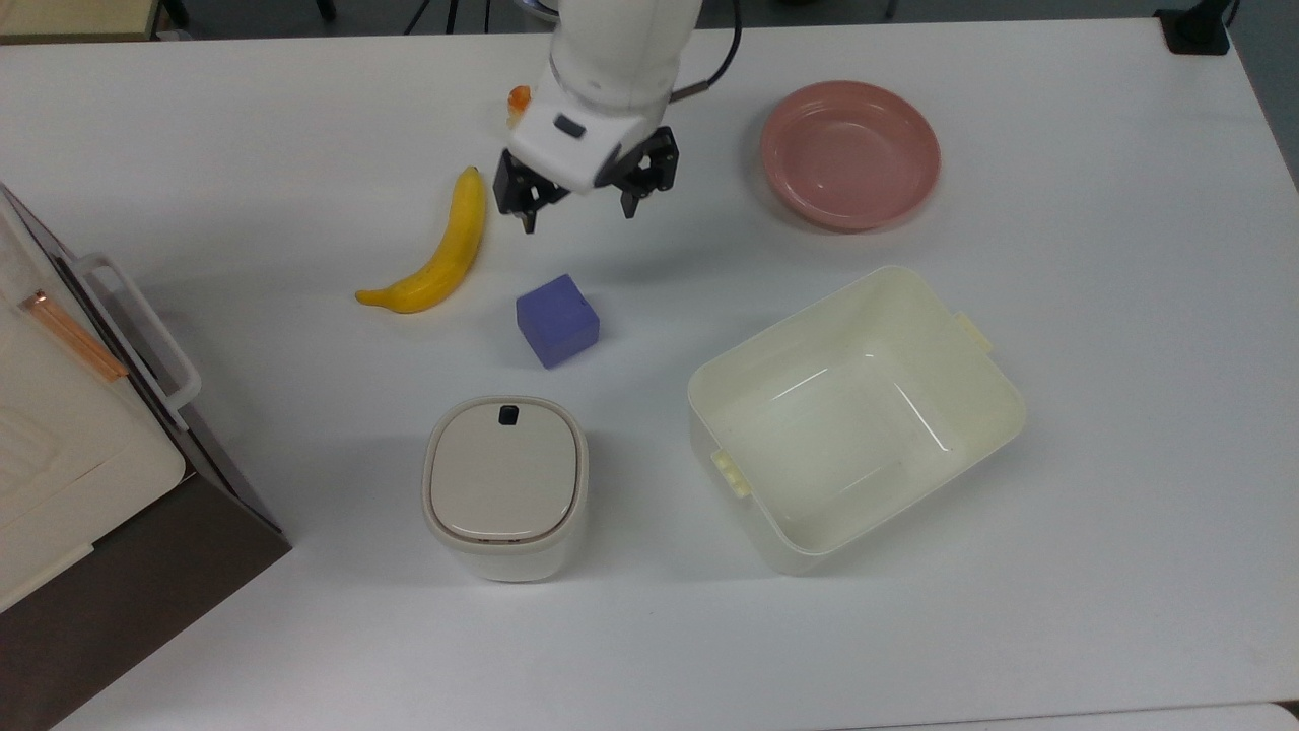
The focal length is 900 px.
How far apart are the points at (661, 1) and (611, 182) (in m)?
0.227
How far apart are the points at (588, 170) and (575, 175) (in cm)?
0.9
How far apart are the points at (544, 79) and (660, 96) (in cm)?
7.8
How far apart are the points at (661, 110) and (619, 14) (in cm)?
11.2
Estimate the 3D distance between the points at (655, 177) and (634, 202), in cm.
3.1
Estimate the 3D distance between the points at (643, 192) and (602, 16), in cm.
25.5
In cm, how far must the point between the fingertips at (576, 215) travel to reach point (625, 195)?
4.7
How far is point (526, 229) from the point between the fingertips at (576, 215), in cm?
5.1
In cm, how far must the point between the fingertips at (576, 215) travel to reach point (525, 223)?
5.1
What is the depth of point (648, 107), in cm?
60.7
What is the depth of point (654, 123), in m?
0.640
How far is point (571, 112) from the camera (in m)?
0.616
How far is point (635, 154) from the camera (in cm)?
67.9
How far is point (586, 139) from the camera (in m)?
0.598
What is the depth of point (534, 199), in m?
0.738
